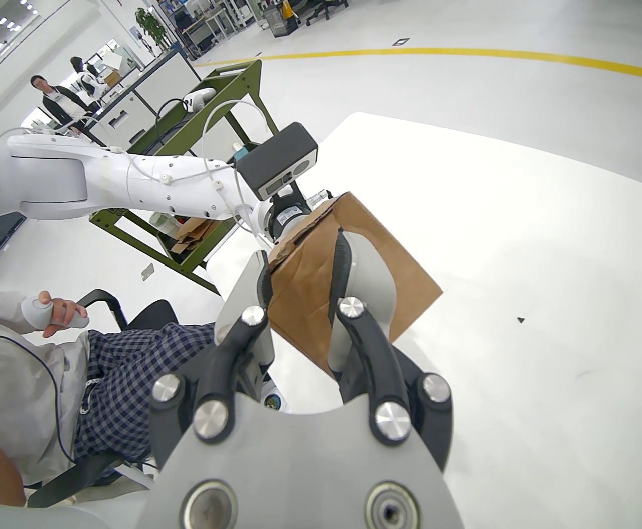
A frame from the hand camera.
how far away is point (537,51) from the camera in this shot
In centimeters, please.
Around 127.8 cm
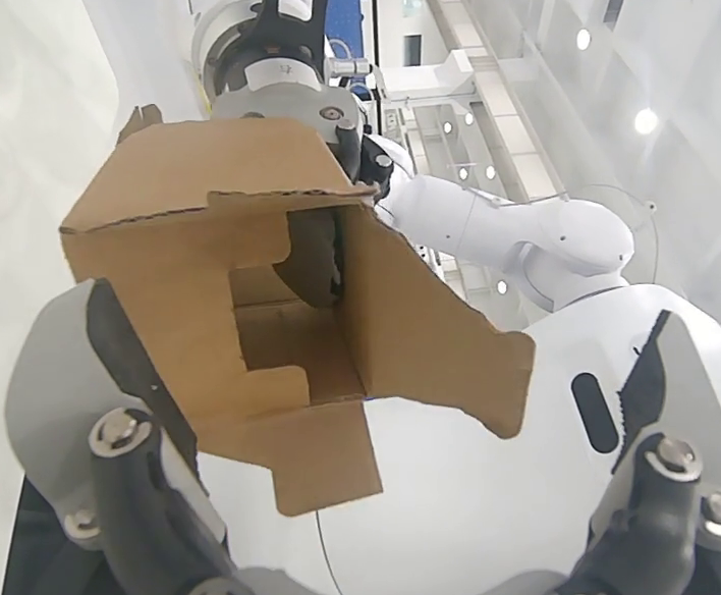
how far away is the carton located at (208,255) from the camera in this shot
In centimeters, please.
Around 14.2 cm
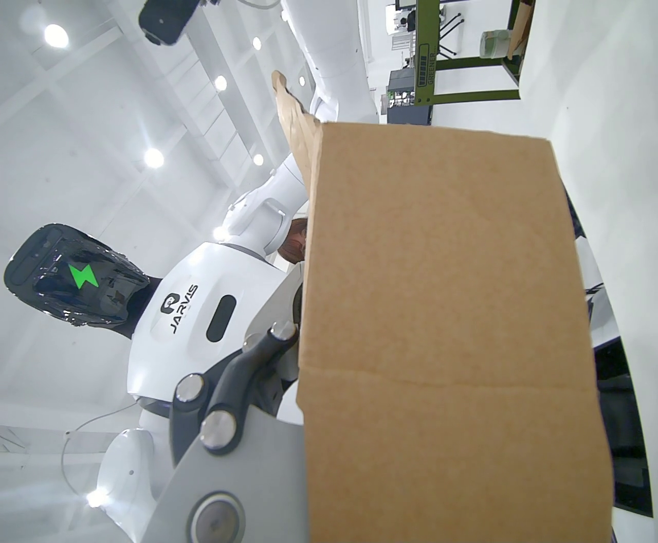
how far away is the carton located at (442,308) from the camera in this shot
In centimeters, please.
Around 5.8 cm
